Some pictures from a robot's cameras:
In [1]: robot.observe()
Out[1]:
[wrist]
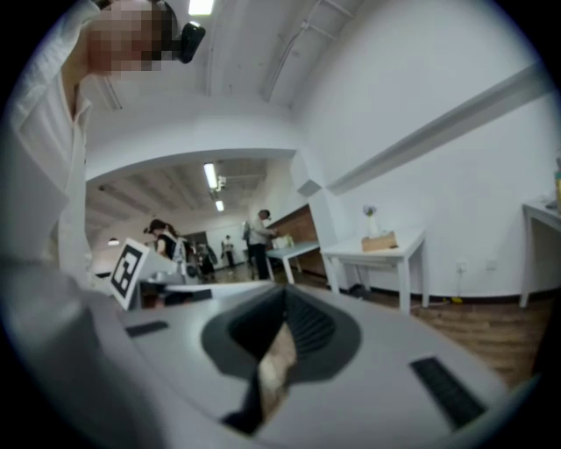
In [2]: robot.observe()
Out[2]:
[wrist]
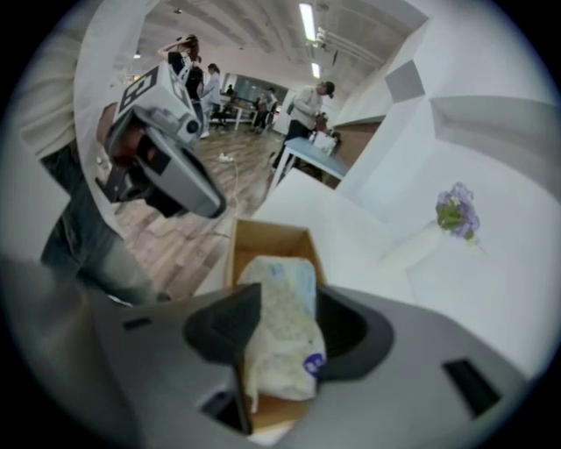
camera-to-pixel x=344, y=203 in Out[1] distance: 1.6 m
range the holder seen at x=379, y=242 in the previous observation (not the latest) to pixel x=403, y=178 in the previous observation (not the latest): 0.7 m
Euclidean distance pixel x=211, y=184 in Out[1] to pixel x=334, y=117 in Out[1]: 3.4 m
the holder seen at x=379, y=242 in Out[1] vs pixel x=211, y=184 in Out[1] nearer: The holder seen at x=379, y=242 in Out[1]
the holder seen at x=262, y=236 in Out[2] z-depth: 0.2 m
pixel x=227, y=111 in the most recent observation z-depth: 3.2 m
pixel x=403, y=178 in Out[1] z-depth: 0.9 m
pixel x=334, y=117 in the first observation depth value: 1.2 m
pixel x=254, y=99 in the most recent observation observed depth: 3.8 m
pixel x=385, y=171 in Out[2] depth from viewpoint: 0.6 m
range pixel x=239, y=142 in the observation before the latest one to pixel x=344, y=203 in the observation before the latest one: 1.5 m
